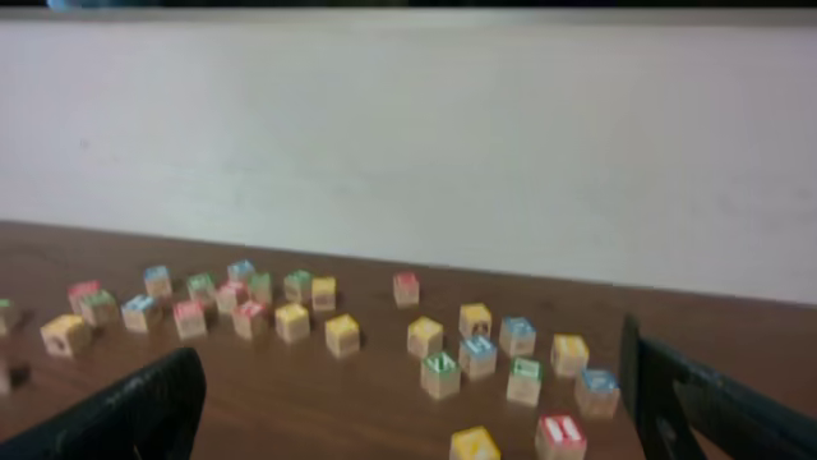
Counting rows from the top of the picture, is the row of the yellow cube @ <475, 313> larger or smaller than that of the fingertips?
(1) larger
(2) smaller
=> 2
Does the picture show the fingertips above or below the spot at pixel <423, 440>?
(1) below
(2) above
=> 2
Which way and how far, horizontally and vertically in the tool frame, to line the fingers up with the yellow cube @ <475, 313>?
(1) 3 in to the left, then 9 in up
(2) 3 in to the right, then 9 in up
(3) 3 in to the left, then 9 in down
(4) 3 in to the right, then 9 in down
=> 4
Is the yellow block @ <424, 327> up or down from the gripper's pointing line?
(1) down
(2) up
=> 1
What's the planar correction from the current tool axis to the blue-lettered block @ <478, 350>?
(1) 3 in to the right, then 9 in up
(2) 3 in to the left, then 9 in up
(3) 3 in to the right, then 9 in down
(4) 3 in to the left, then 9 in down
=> 3
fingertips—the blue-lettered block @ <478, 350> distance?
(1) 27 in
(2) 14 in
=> 2
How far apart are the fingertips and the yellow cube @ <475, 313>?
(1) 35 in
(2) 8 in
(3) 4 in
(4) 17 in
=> 4
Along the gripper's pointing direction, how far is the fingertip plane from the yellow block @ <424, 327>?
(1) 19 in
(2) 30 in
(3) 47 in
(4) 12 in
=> 4
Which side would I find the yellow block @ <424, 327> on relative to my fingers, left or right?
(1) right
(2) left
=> 1
